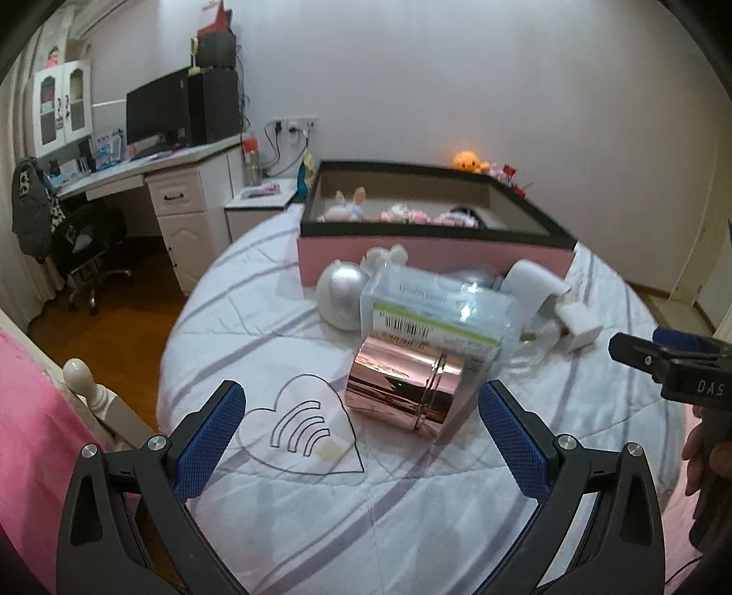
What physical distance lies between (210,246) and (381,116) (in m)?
1.02

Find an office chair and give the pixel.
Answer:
(87,247)

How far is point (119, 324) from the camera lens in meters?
1.09

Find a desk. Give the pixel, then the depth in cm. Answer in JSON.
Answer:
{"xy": [151, 170], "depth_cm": 84.9}

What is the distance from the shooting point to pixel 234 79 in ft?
3.15

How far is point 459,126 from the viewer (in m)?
1.16

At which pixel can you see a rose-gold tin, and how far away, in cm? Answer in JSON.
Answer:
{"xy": [403, 394], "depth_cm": 12.5}

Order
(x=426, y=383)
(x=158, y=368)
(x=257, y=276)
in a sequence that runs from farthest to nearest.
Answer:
1. (x=158, y=368)
2. (x=257, y=276)
3. (x=426, y=383)

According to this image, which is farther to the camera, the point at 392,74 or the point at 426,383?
the point at 392,74

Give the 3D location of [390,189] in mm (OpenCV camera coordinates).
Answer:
(49, -171, 410)

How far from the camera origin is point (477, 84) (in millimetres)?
1000

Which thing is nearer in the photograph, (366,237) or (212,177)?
(366,237)

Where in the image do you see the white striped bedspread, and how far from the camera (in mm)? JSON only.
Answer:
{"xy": [284, 348], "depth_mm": 181}

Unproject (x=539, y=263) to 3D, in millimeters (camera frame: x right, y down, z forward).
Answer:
(181, -37, 239)

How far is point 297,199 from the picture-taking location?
4.103 ft

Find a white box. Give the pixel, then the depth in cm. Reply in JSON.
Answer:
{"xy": [579, 323], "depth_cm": 18.5}

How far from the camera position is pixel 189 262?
115.9 centimetres

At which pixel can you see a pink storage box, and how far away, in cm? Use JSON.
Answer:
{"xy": [430, 261], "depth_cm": 23.2}

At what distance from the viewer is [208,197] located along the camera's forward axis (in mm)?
1001

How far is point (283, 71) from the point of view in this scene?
1.03m

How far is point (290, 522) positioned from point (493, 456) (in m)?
0.11

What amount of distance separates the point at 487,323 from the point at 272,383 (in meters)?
0.13

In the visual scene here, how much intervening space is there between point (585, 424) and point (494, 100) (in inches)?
59.91
